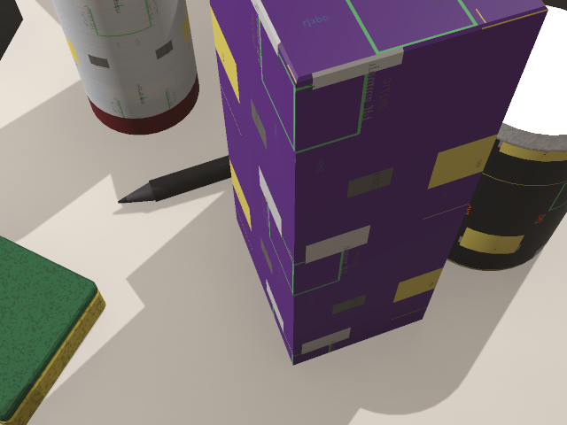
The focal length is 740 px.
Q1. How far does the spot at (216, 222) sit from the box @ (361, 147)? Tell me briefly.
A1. approx 7.4 inches

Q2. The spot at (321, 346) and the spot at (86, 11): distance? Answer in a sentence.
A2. It's about 7.1 inches.

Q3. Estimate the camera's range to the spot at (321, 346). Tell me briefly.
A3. 13.1 inches, roughly.

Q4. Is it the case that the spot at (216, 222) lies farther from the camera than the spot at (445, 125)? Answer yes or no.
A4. Yes

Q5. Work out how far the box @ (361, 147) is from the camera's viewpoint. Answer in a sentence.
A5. The depth is 8.0 inches.

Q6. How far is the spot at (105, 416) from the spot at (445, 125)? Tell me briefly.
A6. Best guess: 8.2 inches.

